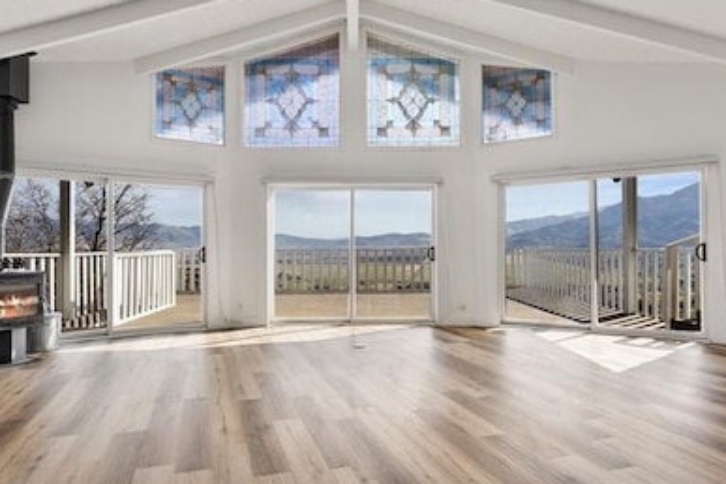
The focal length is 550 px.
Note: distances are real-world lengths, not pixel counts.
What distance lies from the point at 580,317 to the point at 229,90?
5208mm

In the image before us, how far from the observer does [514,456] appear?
2.56m

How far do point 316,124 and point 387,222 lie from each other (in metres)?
1.56

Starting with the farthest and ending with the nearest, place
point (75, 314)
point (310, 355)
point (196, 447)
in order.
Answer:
point (75, 314)
point (310, 355)
point (196, 447)

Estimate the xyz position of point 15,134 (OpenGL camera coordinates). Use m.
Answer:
(-3.52, 1.09, -5.59)

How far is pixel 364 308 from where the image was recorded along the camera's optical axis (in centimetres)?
727

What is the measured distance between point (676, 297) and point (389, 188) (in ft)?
11.8

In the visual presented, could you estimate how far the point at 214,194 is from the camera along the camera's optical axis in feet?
22.5

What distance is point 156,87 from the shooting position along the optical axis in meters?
6.49

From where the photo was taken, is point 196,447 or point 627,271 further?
point 627,271

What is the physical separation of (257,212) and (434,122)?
2544 mm

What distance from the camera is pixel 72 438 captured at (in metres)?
2.88

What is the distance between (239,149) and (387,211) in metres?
2.05

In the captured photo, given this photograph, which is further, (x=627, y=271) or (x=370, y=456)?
(x=627, y=271)

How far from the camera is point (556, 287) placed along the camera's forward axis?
711 centimetres

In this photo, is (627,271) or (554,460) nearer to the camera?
(554,460)

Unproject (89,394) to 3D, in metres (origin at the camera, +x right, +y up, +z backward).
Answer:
(-1.89, -1.06, -3.76)

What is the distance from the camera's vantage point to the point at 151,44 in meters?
6.09

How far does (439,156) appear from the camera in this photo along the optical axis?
7.05 meters

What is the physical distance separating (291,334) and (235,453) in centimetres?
361

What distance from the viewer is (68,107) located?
5.90m

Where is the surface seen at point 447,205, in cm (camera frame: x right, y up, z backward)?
(108, 46, -704)

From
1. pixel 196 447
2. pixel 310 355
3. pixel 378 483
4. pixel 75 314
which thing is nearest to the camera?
pixel 378 483
